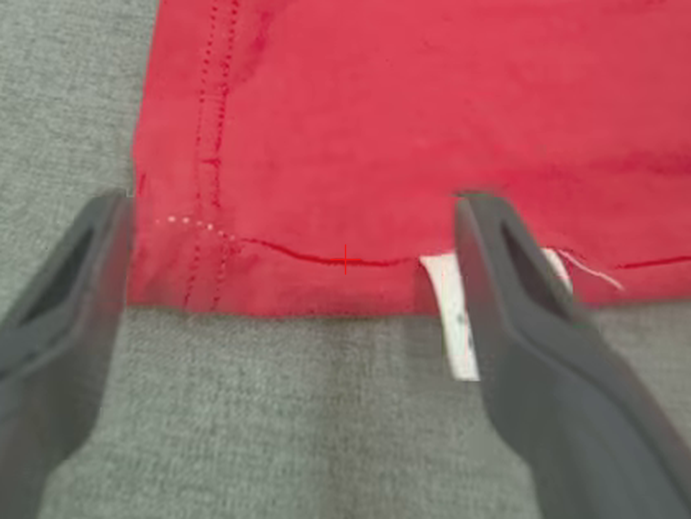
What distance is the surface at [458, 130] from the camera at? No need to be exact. 19 cm
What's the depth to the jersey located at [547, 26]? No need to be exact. 21 cm
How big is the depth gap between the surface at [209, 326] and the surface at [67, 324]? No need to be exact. 7 cm
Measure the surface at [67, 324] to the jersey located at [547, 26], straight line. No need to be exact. 17 cm
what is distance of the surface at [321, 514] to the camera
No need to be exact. 14 cm
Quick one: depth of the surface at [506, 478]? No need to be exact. 15 cm
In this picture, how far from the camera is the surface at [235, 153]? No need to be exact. 17 cm
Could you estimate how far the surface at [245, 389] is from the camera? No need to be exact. 15 cm
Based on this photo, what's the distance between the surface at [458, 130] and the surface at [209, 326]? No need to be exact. 8 cm
